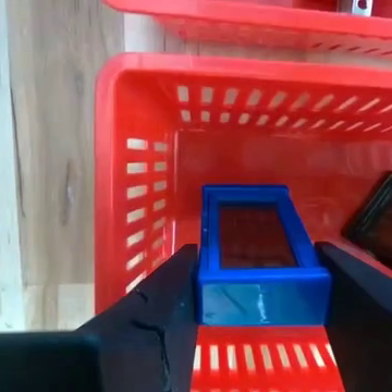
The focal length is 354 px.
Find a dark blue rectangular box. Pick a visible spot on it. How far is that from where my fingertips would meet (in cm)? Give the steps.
Where the fingertips would meet: pixel (264, 255), depth: about 10.9 cm
Dark blue rectangular box: pixel (258, 252), depth: about 10.0 cm
Forward = object depth - fingertip depth = 10.0 - 10.9 = -0.9 cm
Right of the fingertips: about -0.2 cm
Down from the fingertips: about -0.2 cm
Total distance = sqrt(forward^2 + right^2 + down^2) = sqrt((-0.9)^2 + (-0.2)^2 + (-0.2)^2) = 0.9 cm
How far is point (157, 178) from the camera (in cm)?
12.0
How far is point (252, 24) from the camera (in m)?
0.084
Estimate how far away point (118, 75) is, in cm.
8.1
